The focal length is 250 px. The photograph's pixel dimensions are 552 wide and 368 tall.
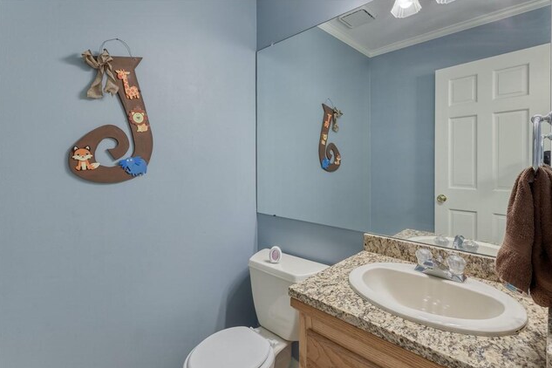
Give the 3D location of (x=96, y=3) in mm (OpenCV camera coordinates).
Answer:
(-758, -760, 1068)

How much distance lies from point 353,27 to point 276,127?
682 millimetres

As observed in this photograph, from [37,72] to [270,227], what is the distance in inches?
51.6

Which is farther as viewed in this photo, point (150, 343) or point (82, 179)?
point (150, 343)

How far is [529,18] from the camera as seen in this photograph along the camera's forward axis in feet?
2.78

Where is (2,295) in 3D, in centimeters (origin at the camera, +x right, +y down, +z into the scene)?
(-99, 40, 92)

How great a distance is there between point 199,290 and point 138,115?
0.97 m

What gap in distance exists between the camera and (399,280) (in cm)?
94

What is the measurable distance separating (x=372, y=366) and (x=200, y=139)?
122 cm

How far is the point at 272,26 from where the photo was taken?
1.58 meters

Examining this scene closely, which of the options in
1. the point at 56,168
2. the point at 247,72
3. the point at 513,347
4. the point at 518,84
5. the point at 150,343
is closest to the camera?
the point at 513,347

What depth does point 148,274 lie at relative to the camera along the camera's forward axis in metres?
1.24

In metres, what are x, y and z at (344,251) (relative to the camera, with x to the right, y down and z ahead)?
(0.36, 0.35, 1.30)

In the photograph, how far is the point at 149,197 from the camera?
1.23 m

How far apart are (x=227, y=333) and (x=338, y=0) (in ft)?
5.86

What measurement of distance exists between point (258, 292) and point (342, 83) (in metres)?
1.23

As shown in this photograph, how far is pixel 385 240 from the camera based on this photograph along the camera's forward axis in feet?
3.69

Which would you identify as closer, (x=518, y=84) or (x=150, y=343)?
(x=518, y=84)

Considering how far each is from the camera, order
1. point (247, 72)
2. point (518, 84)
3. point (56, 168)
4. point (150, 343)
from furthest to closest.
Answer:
point (247, 72) → point (150, 343) → point (56, 168) → point (518, 84)

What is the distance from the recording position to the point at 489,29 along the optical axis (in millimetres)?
905

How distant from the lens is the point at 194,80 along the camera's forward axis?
4.46 ft

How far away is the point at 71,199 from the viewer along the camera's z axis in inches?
40.8

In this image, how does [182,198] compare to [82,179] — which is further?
[182,198]
